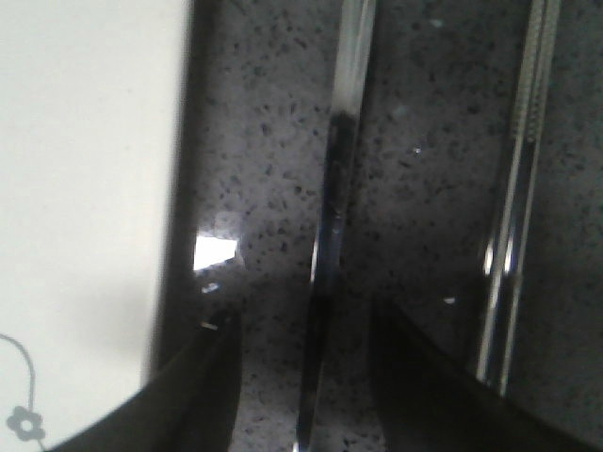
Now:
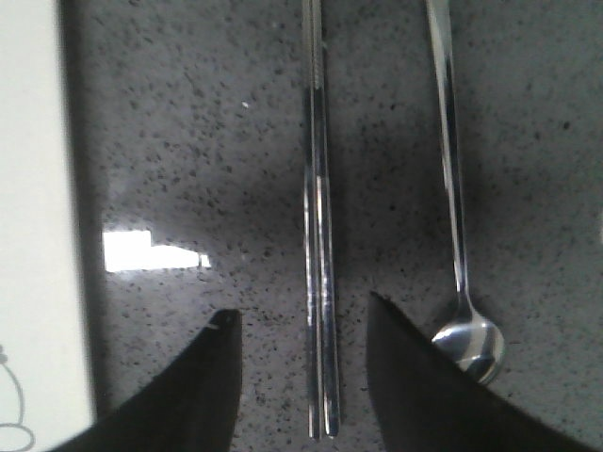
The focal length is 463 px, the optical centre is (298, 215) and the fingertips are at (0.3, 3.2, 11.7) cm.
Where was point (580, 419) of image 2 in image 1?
out of view
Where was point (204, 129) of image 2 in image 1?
[354, 176]
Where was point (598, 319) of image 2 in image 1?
out of view
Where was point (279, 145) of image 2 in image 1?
[453, 214]
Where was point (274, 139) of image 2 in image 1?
[447, 205]
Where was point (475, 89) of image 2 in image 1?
out of view
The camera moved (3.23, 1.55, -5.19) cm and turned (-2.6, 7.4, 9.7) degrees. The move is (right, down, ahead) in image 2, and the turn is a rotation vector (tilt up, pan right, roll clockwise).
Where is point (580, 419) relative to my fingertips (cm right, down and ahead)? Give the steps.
Match in image 1: out of view, so can't triangulate
Depth: about 21.7 cm
Right of the camera = (x - centre x) * depth / focal length = (580 - 298) * 21.7 / 463 = 13.2 cm
Down from the camera = (y - centre y) * depth / focal length = (419 - 215) * 21.7 / 463 = 9.6 cm
Offset = (right, down, depth) - fingertips = (13.2, 9.6, 21.7) - (0.3, 3.2, 11.7) = (12.9, 6.4, 10.0) cm
Would closing now pinch that exact spot? no
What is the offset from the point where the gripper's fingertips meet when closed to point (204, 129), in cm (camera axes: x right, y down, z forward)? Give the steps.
Match in image 1: (354, 176)
Lens distortion: small
Without the rotation = (354, 176) rotated by (2.6, -7.4, -9.7) degrees = (285, 151)
Shift in x = 285 - 204 = 81 px
Pixels from centre = 285 - 298 = -13 px
Depth = (focal length * move right - pixels from centre * move ahead) / shift = (463 * 3.23 - (-13) * (-5.19)) / 81 = (1495.49 - 67.47) / 81 = 1428.02 / 81 = 17.6 cm
Right of the camera = (x - centre x) * depth / focal length = (204 - 298) * 17.6 / 463 = -3.6 cm
Down from the camera = (y - centre y) * depth / focal length = (129 - 215) * 17.6 / 463 = -3.3 cm
Offset = (right, down, depth) - fingertips = (-3.6, -3.3, 17.6) - (0.3, 3.2, 11.7) = (-3.9, -6.5, 5.9) cm
Would closing now pinch that exact spot? no
